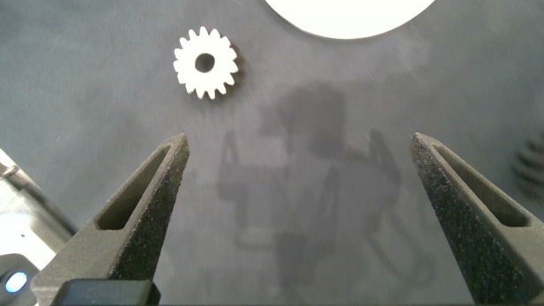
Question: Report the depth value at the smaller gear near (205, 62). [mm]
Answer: 188

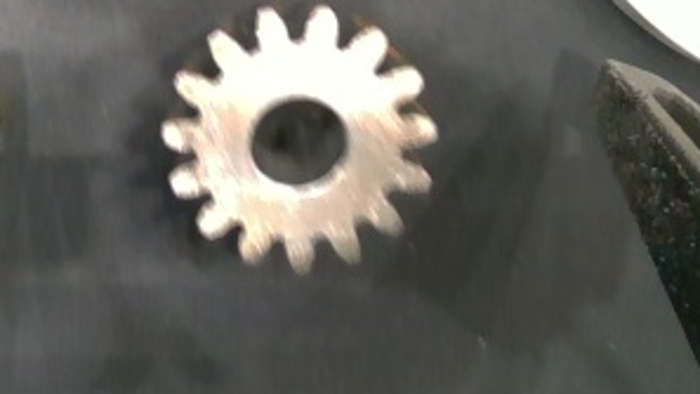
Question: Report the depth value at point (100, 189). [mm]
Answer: 142

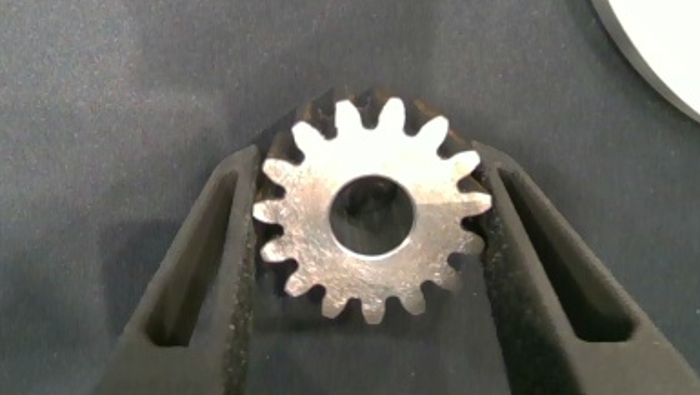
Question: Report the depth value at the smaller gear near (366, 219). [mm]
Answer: 117

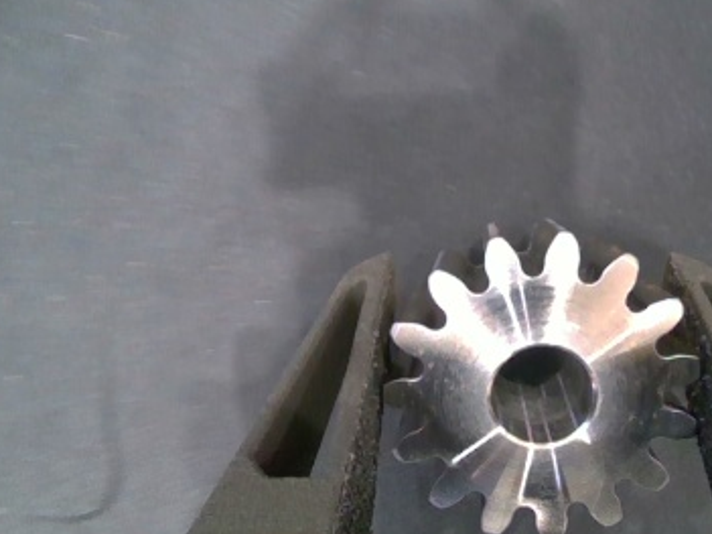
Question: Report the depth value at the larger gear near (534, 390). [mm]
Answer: 112

